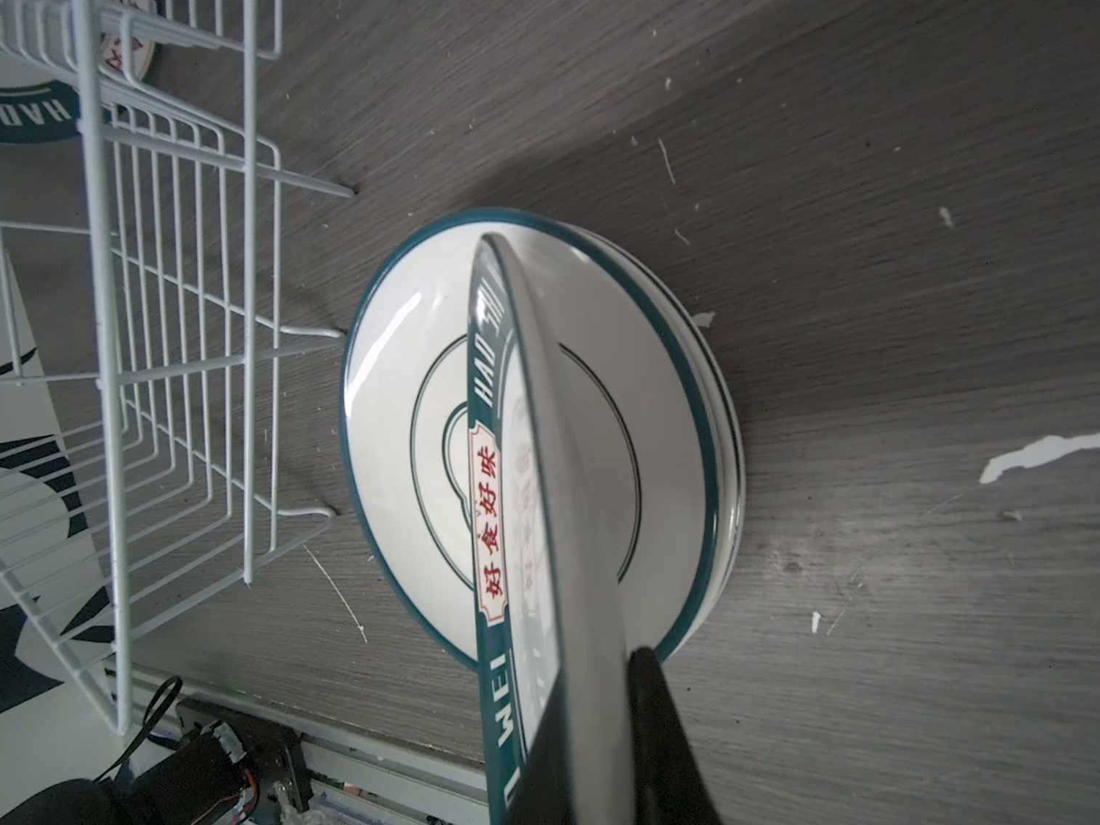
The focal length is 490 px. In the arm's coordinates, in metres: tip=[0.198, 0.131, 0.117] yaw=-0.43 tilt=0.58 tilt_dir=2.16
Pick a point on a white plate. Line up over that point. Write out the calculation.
White plate: at (643, 428)
Where the gripper would land: (724, 532)
Gap right in the image ≈ -0.025 m
Gap up in the image ≈ 0.029 m
Image right, in the arm's axes = (cos(yaw), sin(yaw)) = (cos(-0.43), sin(-0.43)) = (0.909, -0.417)
Image up, in the arm's axes = (-sin(yaw), cos(yaw)) = (0.417, 0.909)
Move = gap right × image right + gap up × image up = -0.025 × (0.909, -0.417) + 0.029 × (0.417, 0.909) = (-0.011, 0.037) m
Target = tip + move = (0.198, 0.131) + (-0.011, 0.037) = (0.187, 0.168) m
Length of the move = √((-0.011)² + 0.037²) = 0.039 m
Already lined up (within 0.02 m)? 0.039 ≥ 0.02, so no
